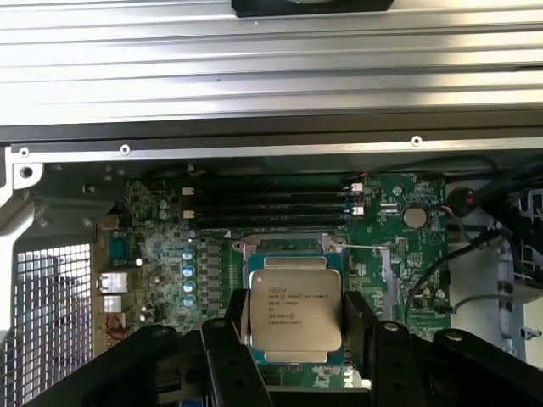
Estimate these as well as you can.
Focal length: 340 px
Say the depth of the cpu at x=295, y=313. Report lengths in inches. 5.6
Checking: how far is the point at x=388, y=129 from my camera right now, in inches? 6.1
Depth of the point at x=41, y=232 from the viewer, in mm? 191
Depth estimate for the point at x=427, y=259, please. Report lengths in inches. 11.9
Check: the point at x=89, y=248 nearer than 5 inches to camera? no
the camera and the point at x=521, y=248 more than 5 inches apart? yes
